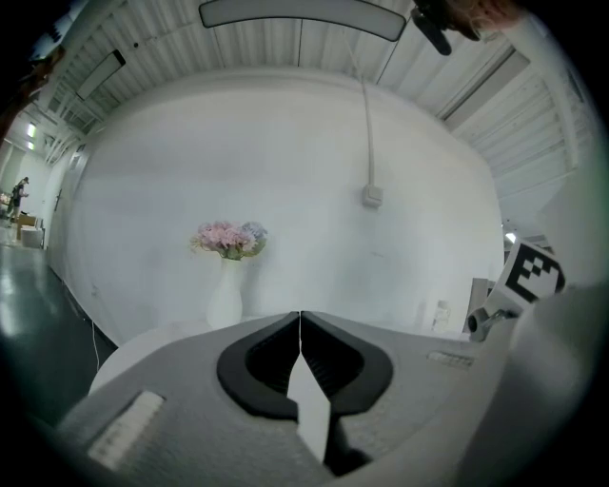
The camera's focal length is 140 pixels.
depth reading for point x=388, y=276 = 60.7cm
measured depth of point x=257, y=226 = 37.3cm
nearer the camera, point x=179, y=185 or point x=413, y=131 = point x=179, y=185
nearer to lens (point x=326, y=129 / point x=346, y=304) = point x=346, y=304
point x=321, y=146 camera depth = 66.4cm
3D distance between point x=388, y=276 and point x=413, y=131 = 108.3cm
